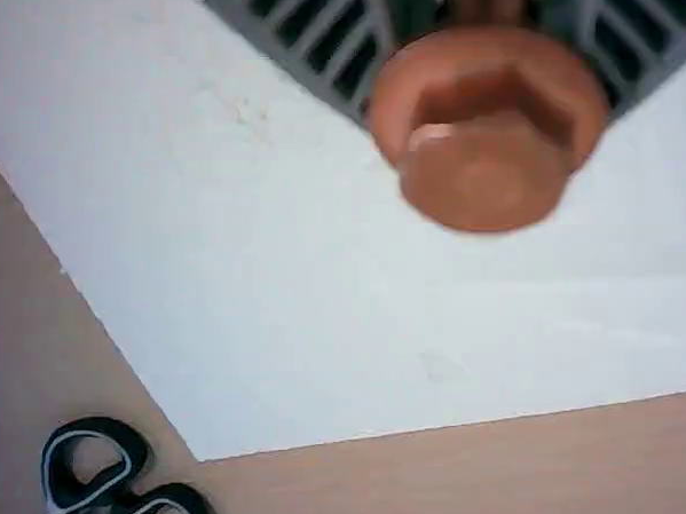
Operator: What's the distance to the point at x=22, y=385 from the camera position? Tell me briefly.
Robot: Its depth is about 0.219 m.
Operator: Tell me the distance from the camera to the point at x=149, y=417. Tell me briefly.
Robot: I'd estimate 0.223 m.
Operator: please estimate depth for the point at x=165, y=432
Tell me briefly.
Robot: That's 0.225 m.
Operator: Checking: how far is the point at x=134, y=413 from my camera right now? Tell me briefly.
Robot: It's roughly 0.223 m from the lens.
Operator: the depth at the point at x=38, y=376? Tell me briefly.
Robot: Somewhere near 0.220 m.
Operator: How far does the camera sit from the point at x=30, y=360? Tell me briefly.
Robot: Its depth is about 0.219 m.
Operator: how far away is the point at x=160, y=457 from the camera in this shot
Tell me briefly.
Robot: The point at x=160, y=457 sits about 0.226 m away.
